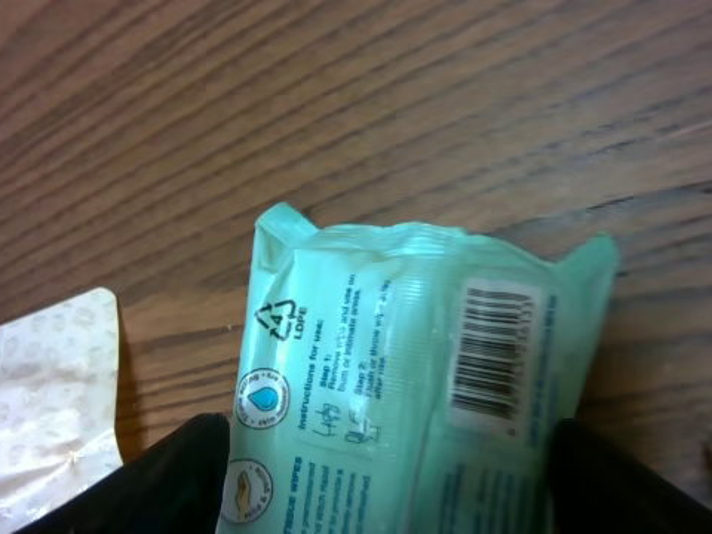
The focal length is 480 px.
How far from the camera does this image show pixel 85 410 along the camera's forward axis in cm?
13.5

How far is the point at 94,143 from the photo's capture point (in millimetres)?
160

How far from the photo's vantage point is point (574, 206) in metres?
0.107

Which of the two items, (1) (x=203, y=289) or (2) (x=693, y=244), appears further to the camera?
(1) (x=203, y=289)

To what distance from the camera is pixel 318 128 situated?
5.19 inches

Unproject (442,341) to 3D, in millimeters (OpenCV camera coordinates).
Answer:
(17, 15, 95)

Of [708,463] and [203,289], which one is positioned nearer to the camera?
[708,463]

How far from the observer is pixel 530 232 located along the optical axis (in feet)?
0.359

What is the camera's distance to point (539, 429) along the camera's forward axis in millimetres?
86

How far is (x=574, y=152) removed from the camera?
4.24 inches

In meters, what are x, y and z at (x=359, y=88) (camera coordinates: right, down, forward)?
(0.001, -0.048, 0.129)

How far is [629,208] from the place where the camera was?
0.102m

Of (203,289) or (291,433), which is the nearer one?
(291,433)

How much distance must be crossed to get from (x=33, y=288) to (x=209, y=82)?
88 millimetres

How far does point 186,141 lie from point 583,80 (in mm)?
111

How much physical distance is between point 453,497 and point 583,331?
4.0 cm

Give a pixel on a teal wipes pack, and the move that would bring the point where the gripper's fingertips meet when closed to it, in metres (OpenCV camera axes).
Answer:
(411,370), offset (0.004, -0.014, 0.001)

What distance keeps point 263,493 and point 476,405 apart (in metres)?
0.048
